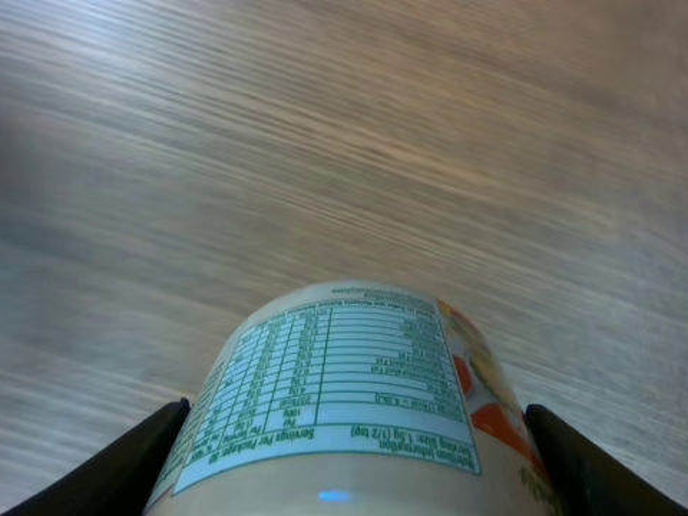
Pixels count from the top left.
Given the point at column 581, row 416 and the point at column 601, row 121, the farther one from the lens is the point at column 581, row 416.
The point at column 377, row 142 is at a depth of 19.5 cm.
The point at column 556, row 118 appears at a camera distance of 18.8 cm.
